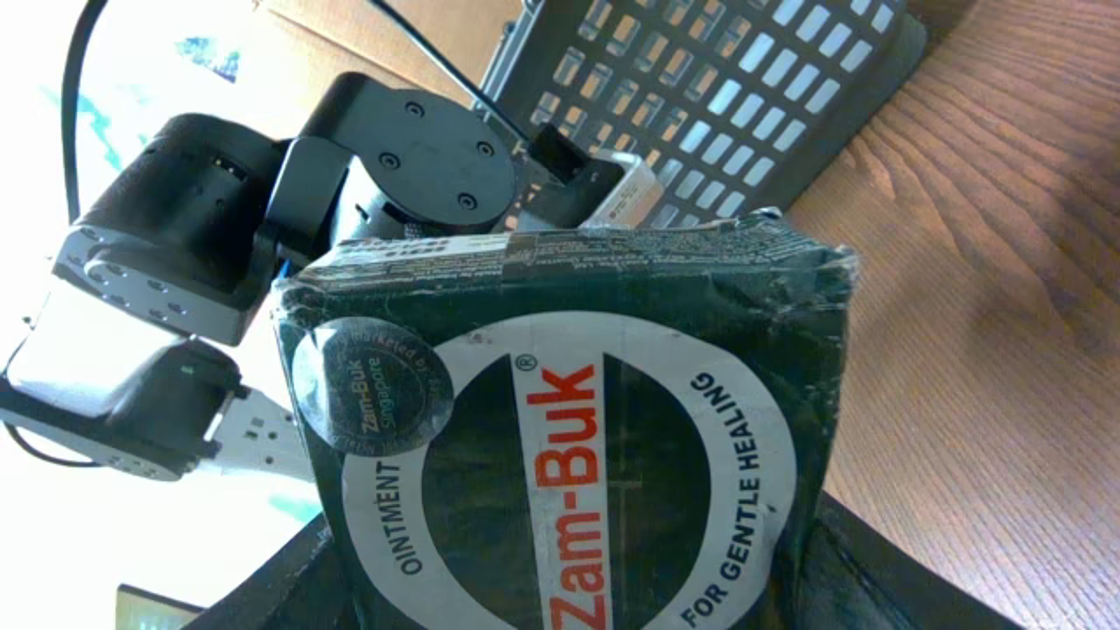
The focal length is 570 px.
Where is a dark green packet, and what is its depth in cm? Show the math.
Position in the image: (566, 385)
Edges: (303, 430), (835, 420)
Size in pixels = sqrt((835 - 303)**2 + (430 - 420)**2) = 532 px
Physical size ~ 6.0 cm
Depth = focal length * physical size / size in pixels = 570 * 6.0 / 532 = 6.4 cm
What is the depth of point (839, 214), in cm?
44.1
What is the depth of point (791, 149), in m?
0.456
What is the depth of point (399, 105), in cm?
20.5
